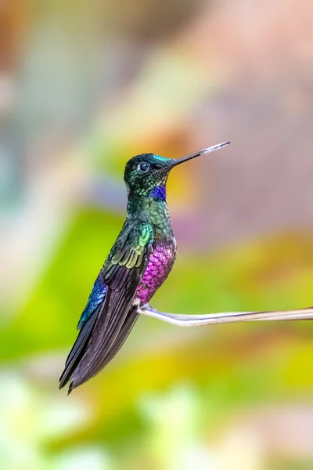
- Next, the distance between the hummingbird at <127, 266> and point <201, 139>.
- 8.4 cm
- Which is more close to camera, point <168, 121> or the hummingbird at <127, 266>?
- the hummingbird at <127, 266>
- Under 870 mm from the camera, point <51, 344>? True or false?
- true
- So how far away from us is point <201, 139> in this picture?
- 37.7 cm
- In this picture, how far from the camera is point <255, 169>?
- 37.7 cm
